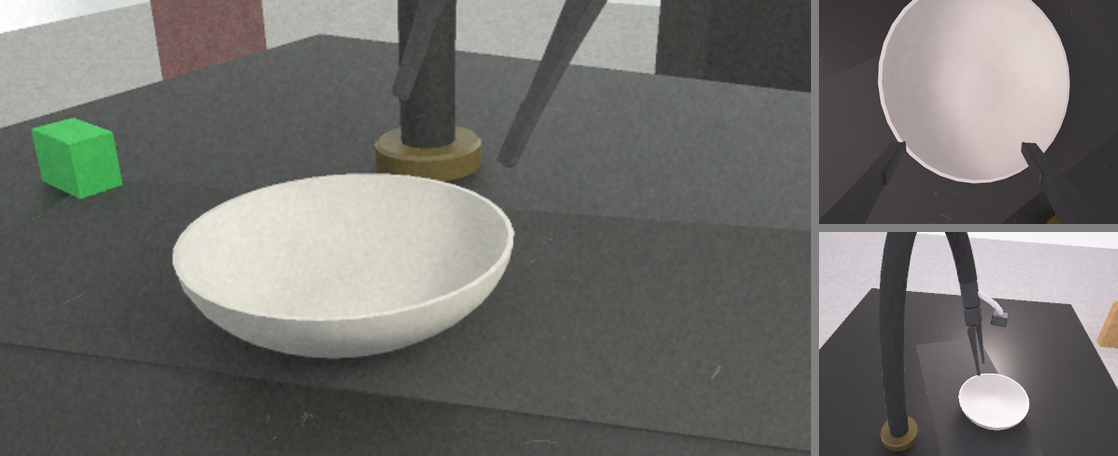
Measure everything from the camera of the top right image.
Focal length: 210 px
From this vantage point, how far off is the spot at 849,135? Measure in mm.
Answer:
210 mm.
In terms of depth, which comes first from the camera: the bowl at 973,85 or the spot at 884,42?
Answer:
The spot at 884,42.
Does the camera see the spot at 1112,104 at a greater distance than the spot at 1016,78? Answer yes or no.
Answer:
Yes.
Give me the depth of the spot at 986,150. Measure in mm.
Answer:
235 mm.
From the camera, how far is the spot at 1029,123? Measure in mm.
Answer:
246 mm.
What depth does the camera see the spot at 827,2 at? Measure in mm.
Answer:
202 mm.
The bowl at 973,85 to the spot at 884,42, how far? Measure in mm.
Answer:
106 mm.
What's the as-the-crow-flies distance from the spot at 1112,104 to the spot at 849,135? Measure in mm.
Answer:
349 mm.
